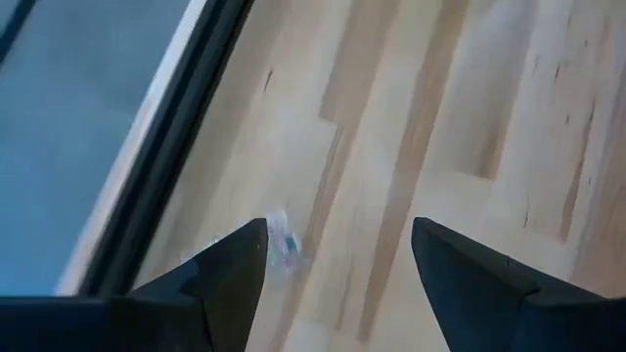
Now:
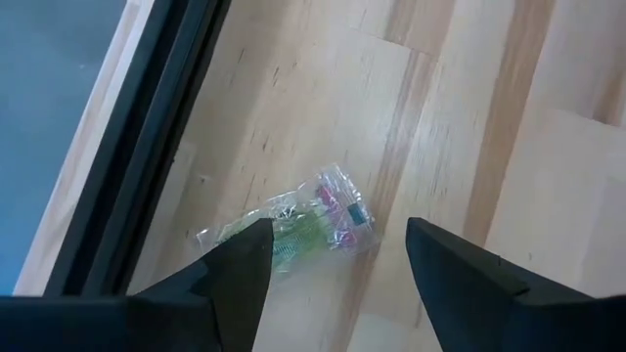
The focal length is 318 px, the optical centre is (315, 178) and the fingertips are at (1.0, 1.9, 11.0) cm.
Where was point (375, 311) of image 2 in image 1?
[306, 316]
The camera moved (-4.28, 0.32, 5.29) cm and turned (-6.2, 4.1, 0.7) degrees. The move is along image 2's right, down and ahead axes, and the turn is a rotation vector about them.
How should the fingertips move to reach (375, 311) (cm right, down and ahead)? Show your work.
Same point in image 1: (306, 316)
Lens distortion: small
With the camera's turn undone = (306, 316) rotated by (6.2, -4.1, -0.7) degrees = (285, 278)
Disparity in x = 285 - 375 = -90 px
Pixels from centre = 285 - 315 = -30 px
Depth = (focal length * move right - pixels from centre * move ahead) / disparity = (318 * (-4.28) - (-30) * 5.29) / (-90) = (-1361.04 - (-158.7)) / (-90) = -1202.34 / (-90) = 13.4 cm
Right of the camera = (x - centre x) * depth / focal length = (375 - 315) * 13.4 / 318 = 2.5 cm
Down from the camera = (y - centre y) * depth / focal length = (311 - 178) * 13.4 / 318 = 5.6 cm
From the fingertips = (right, down, depth) - fingertips = (2.5, 5.6, 13.4) - (1.0, 1.9, 11.0) = (1.5, 3.7, 2.4) cm
Between the fingers? no
